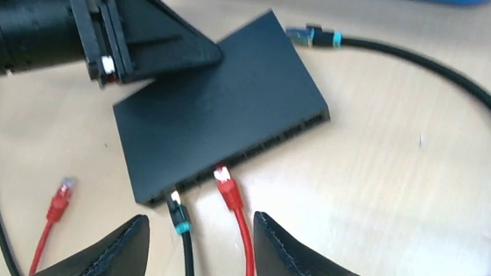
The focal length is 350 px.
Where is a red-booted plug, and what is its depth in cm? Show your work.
Pixel: (227, 186)
Endpoints: (218, 167), (239, 209)
Size in the image = sqrt((239 - 218)**2 + (209 - 167)**2) = 47 px
Real size ~ 3.5 cm
Distance = focal length * real size / size in the image = 350 * 3.5 / 47 = 26.1 cm
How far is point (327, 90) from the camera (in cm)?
25.9
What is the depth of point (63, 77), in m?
0.392
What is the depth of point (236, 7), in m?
0.321
